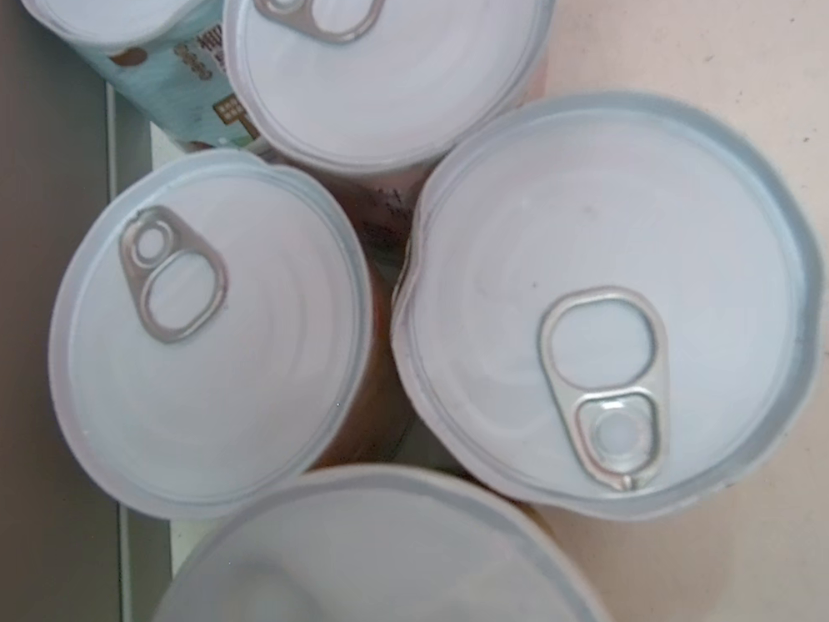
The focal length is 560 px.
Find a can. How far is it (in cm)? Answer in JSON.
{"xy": [607, 303], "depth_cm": 10.3}
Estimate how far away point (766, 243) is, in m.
0.10
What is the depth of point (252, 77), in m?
0.13
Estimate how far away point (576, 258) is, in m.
0.10
